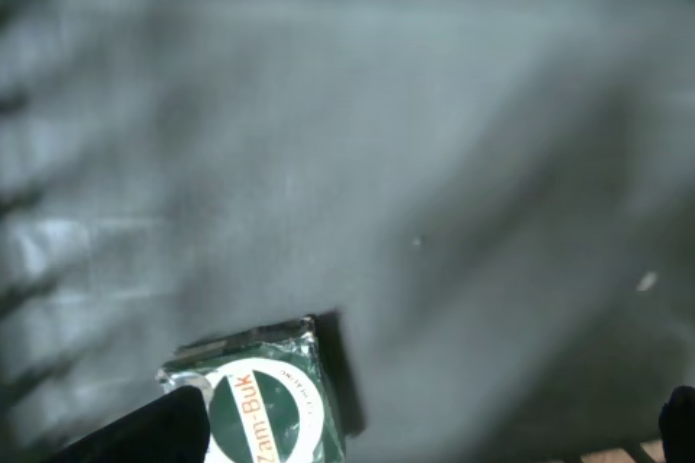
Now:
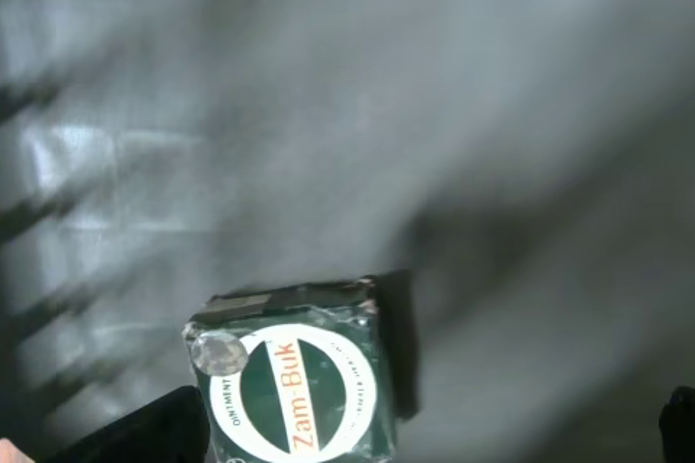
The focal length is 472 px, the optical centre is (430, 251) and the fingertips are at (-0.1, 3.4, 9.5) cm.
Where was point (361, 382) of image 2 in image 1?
[310, 401]
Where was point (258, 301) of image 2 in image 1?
[218, 345]
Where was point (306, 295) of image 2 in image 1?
[257, 335]
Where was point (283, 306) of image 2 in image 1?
[239, 345]
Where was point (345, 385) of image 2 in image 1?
[297, 406]
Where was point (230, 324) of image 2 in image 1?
[196, 365]
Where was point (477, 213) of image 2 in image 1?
[405, 250]
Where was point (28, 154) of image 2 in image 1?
[15, 247]
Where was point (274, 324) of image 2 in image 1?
[232, 360]
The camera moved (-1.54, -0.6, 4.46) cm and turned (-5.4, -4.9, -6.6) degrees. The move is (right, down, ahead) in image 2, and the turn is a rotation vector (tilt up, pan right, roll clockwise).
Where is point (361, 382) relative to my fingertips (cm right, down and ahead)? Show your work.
Same point in image 1: (310, 401)
Lens distortion: small
Corrected for the turn = (310, 401) rotated by (5.4, 4.9, 6.6) degrees = (341, 339)
Shift in y = 339 - 382 = -43 px
Pixels from centre = 339 - 251 = 88 px
Depth = (focal length * move down - pixels from centre * move ahead) / shift = (472 * (-0.6) - 88 * 4.46) / (-43) = (-283.2 - 392.48) / (-43) = -675.68 / (-43) = 15.7 cm
Right of the camera = (x - centre x) * depth / focal length = (361 - 430) * 15.7 / 472 = -2.3 cm
Down from the camera = (y - centre y) * depth / focal length = (382 - 251) * 15.7 / 472 = 4.4 cm
From the fingertips = (right, down, depth) - fingertips = (-2.3, 4.4, 15.7) - (-0.1, 3.4, 9.5) = (-2.2, 1.0, 6.2) cm
If I closed now, would that point be between the fingertips? no
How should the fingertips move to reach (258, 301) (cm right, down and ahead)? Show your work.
Same point in image 1: (218, 345)
Lens distortion: small
Corrected for the turn = (218, 345) rotated by (5.4, 4.9, 6.6) degrees = (261, 276)
Shift in y = 276 - 301 = -25 px
Pixels from centre = 276 - 251 = 25 px
Depth = (focal length * move down - pixels from centre * move ahead) / shift = (472 * (-0.6) - 25 * 4.46) / (-25) = (-283.2 - 111.5) / (-25) = -394.7 / (-25) = 15.8 cm
Right of the camera = (x - centre x) * depth / focal length = (258 - 430) * 15.8 / 472 = -5.8 cm
Down from the camera = (y - centre y) * depth / focal length = (301 - 251) * 15.8 / 472 = 1.7 cm
From the fingertips = (right, down, depth) - fingertips = (-5.8, 1.7, 15.8) - (-0.1, 3.4, 9.5) = (-5.7, -1.7, 6.3) cm
If I closed now, would that point be between the fingertips? no
